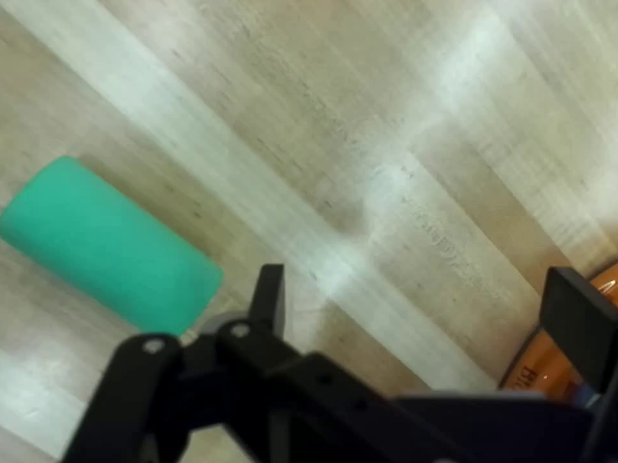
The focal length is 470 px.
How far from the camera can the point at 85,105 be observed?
0.19 metres

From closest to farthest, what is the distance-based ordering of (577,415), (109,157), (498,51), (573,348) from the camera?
(577,415), (573,348), (109,157), (498,51)

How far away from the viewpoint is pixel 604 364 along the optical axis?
0.406 feet

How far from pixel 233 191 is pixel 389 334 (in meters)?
0.11

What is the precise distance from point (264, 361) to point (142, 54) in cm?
14.9

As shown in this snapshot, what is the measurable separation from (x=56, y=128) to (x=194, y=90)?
0.185 feet

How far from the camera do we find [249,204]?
8.45 inches

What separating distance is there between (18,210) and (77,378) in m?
0.09

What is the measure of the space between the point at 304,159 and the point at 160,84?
0.07 metres

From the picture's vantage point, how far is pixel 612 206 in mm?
263

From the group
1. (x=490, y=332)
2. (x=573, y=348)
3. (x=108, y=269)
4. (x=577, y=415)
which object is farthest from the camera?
(x=490, y=332)

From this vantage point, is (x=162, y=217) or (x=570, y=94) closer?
(x=162, y=217)

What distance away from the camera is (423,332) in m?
0.25

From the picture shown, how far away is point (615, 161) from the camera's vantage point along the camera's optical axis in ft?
0.85

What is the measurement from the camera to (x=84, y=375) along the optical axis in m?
0.21

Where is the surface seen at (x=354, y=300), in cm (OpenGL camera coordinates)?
(2.3, -3.4, -23.4)

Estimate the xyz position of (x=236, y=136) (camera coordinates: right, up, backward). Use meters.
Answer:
(-0.032, 0.042, -0.208)

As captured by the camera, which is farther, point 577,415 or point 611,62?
point 611,62

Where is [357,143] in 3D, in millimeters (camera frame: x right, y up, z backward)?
(23, 41, -222)

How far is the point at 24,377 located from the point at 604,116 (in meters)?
0.31

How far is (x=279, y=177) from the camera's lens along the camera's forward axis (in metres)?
0.22

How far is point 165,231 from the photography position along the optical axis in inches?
7.39

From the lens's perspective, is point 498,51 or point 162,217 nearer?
point 162,217
